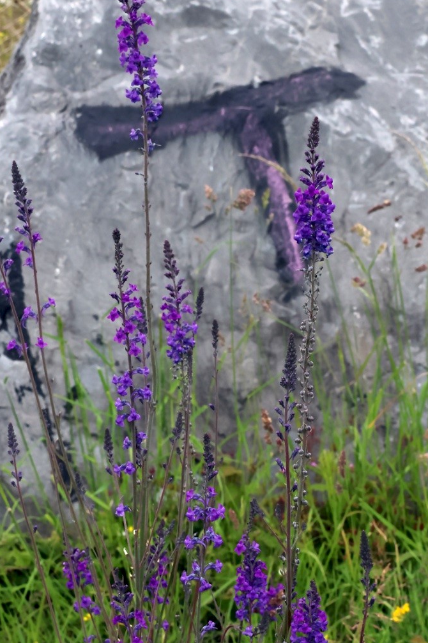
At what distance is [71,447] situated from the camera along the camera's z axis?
109 inches

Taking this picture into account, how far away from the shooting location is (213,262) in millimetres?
2915

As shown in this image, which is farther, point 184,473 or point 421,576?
point 421,576

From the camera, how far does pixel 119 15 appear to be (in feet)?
10.2

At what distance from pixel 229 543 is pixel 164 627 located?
32.2 inches

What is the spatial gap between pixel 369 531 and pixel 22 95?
81.4 inches

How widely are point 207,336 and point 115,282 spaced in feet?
1.34

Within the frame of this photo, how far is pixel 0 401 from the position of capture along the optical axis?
110 inches

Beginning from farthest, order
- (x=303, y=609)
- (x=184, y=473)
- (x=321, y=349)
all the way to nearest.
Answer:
1. (x=321, y=349)
2. (x=184, y=473)
3. (x=303, y=609)

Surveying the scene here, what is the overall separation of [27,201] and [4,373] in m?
1.43

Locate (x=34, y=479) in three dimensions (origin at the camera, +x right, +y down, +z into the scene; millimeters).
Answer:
(-636, 559, 2756)

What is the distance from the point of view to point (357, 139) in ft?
9.92

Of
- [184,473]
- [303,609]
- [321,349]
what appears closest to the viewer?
[303,609]

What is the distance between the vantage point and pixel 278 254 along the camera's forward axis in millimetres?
2922

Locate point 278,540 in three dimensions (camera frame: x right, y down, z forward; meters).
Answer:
(0.11, 0.38, 1.36)

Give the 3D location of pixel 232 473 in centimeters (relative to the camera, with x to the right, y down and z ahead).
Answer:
(6, 52, 269)

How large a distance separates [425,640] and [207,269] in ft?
4.74

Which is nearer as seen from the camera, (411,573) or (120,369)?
(411,573)

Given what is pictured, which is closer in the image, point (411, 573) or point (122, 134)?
point (411, 573)

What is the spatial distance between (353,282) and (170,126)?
0.95 meters

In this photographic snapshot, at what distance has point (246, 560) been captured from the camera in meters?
1.40

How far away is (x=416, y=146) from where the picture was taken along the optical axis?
3036mm

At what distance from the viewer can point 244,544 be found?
4.78 feet
